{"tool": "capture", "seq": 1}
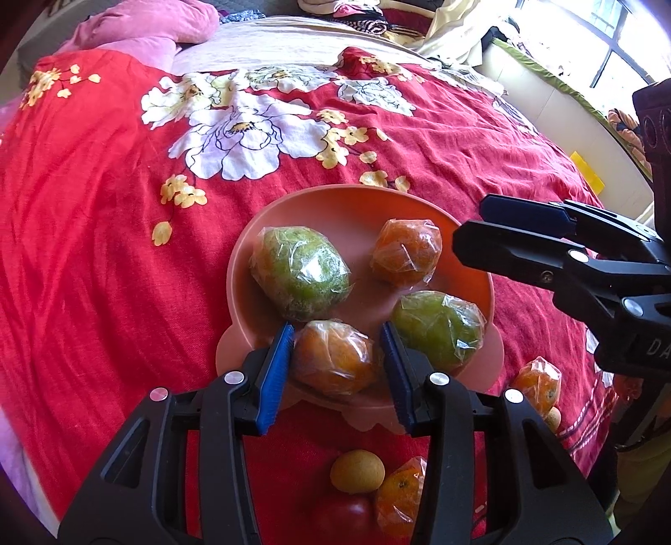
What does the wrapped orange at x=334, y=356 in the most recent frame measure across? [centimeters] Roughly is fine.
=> 4
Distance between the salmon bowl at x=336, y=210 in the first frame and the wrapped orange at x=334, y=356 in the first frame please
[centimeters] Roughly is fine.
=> 10
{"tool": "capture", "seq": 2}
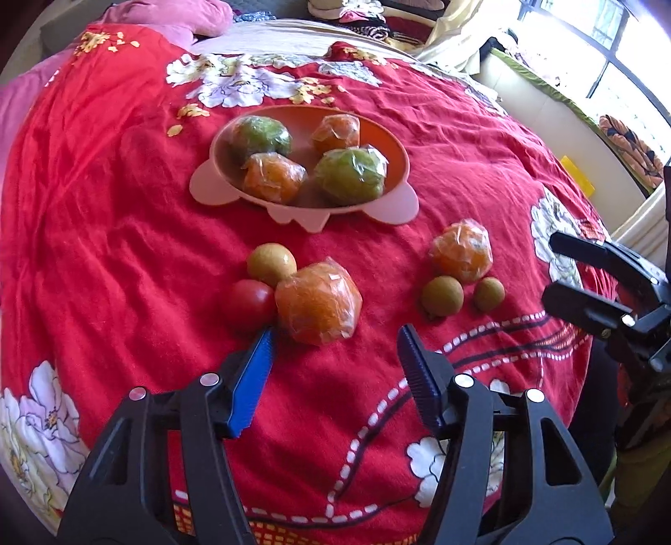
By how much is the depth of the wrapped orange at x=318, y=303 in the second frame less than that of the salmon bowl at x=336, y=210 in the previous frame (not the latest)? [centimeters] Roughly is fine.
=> 5
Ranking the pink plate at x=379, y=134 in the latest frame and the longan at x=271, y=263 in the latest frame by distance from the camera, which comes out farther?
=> pink plate
